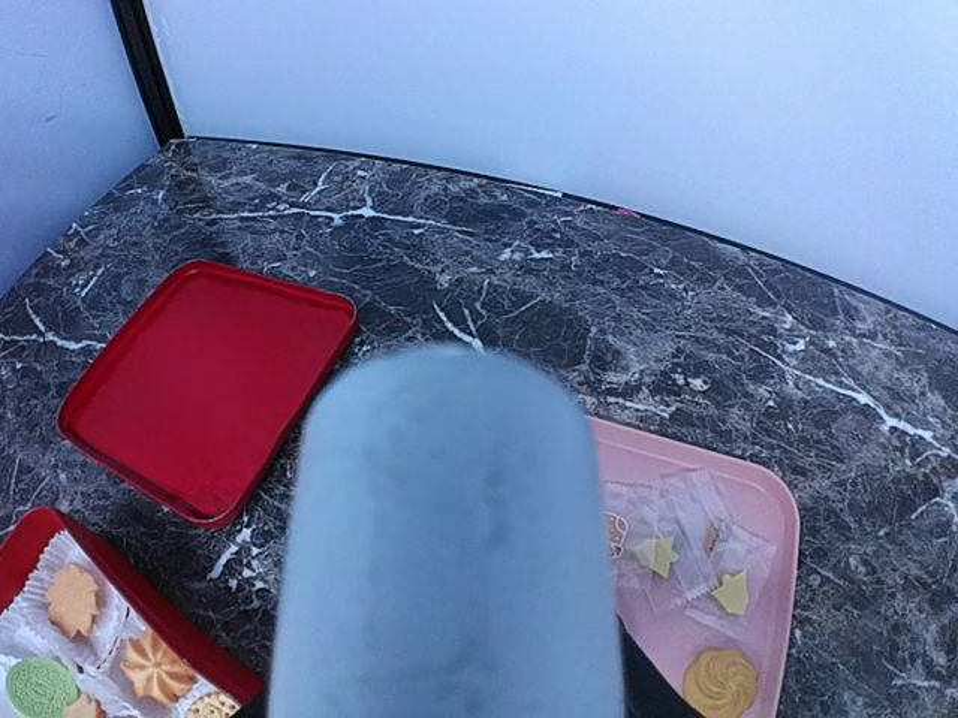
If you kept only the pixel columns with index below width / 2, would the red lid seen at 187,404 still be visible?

Yes

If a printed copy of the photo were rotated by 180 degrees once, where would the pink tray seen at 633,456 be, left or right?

Left

